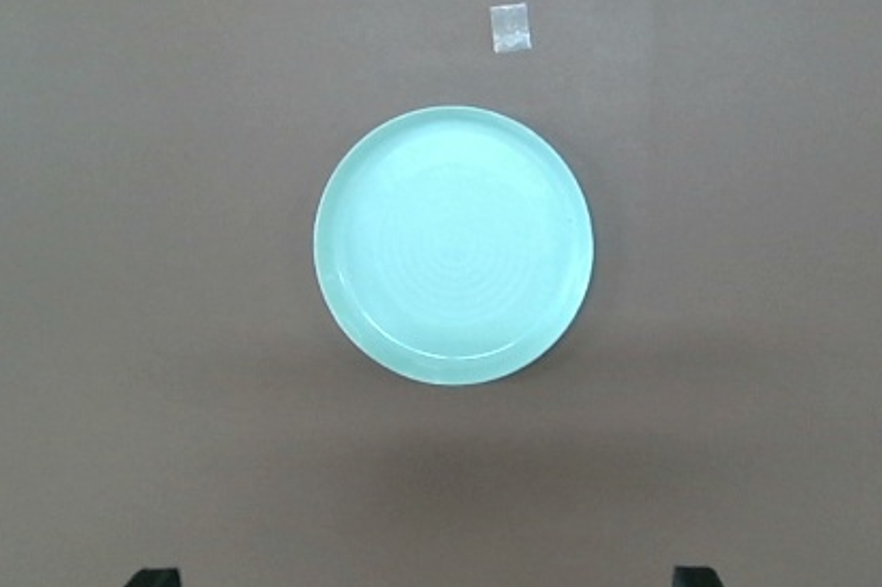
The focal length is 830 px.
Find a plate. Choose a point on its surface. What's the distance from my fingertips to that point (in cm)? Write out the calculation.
Where the fingertips would meet: pixel (428, 586), depth ≈ 16.4 cm
Plate: pixel (453, 233), depth ≈ 55.5 cm
Forward = object depth - fingertip depth = 55.5 - 16.4 = 39.1 cm
Right of the fingertips ≈ -0.8 cm
Down from the fingertips ≈ -8.9 cm
Total distance = √(forward² + right² + down²) = √(39.1² + (-0.8)² + (-8.9)²) = 40.1 cm
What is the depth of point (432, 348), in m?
0.560
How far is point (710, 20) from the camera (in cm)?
53.1
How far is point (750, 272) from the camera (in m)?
0.550
